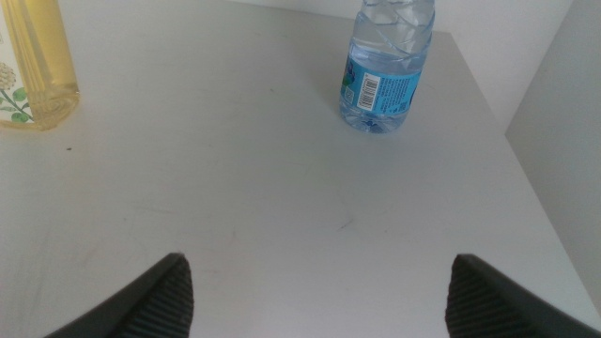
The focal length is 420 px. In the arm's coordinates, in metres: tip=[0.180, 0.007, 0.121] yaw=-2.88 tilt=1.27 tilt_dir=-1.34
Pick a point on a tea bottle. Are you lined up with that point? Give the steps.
Tea bottle: at (34, 65)
Spot straight below the gripper: below the image
Offset right in the image ~ -0.198 m
Offset up in the image ~ 0.218 m
Image right, in the arm's axes = (cos(yaw), sin(yaw)) = (cos(-2.88), sin(-2.88)) = (-0.966, -0.259)
Image up, in the arm's axes = (-sin(yaw), cos(yaw)) = (0.259, -0.966)
Move = offset right * image right + offset up * image up = -0.198 * (-0.966, -0.259) + 0.218 * (0.259, -0.966) = (0.248, -0.159) m
Goal = tip + move = (0.180, 0.007) + (0.248, -0.159) = (0.428, -0.152) m
Length of the move = sqrt(0.248**2 + (-0.159)**2) = 0.295 m
Lined up (within 0.02 m)? 0.295 >= 0.02, so no
